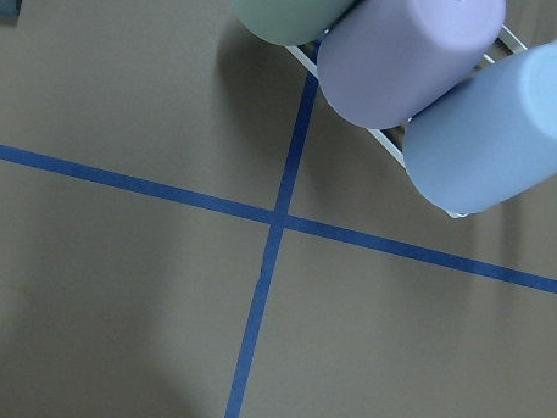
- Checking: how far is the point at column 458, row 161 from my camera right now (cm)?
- Close to 31.1 centimeters.
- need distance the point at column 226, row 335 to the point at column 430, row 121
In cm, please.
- approx 20.2 centimeters
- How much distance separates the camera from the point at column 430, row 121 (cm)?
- Around 32.8 centimeters.
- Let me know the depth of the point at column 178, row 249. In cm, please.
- It's about 40.0 centimeters away.
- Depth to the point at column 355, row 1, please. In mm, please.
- Around 310 millimeters.
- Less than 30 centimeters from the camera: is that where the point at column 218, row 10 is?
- no
